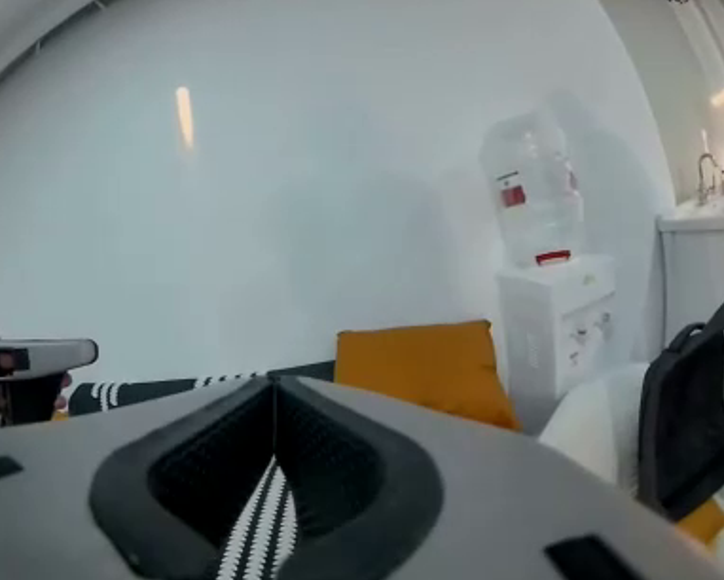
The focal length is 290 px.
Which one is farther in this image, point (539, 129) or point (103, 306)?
point (103, 306)

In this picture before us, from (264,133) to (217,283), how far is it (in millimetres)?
578

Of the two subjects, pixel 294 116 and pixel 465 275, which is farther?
pixel 465 275

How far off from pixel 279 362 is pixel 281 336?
4.20 inches

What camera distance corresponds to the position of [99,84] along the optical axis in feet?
2.267

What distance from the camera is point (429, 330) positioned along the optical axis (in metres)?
1.014

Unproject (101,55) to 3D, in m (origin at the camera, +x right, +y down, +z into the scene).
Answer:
(-1.130, -1.042, 0.656)

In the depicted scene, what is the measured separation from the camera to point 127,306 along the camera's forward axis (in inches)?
36.45

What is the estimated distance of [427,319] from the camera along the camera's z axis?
106.6 cm

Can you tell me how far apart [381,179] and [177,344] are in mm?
999

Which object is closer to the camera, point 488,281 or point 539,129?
point 539,129

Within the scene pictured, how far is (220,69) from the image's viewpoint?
778 mm

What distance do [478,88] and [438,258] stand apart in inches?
25.70

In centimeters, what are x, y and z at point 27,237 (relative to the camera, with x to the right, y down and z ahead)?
(-161.0, -17.0, 78.2)

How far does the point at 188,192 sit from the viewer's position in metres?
0.866

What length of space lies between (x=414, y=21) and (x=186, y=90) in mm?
941

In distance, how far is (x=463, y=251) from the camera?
1028 millimetres

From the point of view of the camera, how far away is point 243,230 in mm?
922

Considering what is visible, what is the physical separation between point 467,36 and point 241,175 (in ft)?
3.406

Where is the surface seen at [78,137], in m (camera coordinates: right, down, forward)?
(-1.218, -0.636, 0.731)

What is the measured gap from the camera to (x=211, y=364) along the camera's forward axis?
1.017 metres
